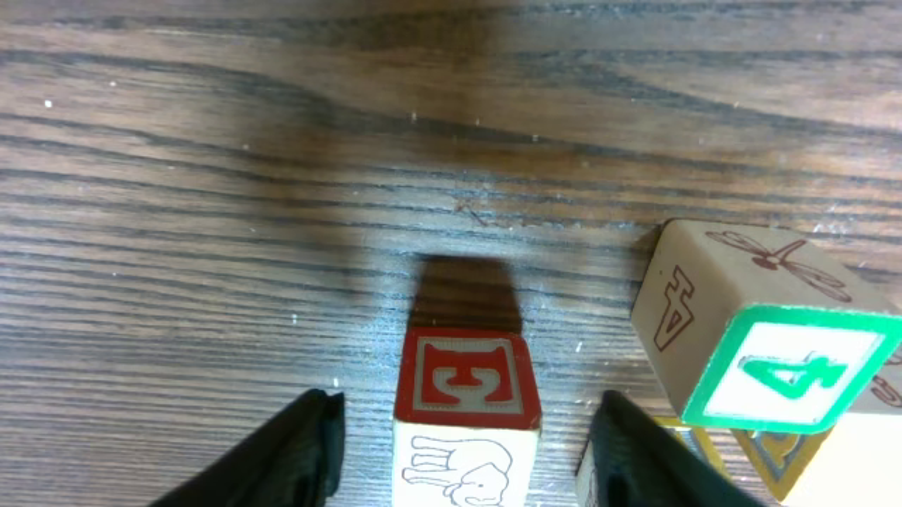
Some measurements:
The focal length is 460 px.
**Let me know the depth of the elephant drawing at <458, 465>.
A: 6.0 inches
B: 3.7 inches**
B

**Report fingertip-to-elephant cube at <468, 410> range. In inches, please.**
0.2 inches

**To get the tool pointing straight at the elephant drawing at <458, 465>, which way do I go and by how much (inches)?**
Right 0.1 inches, then down 0.3 inches

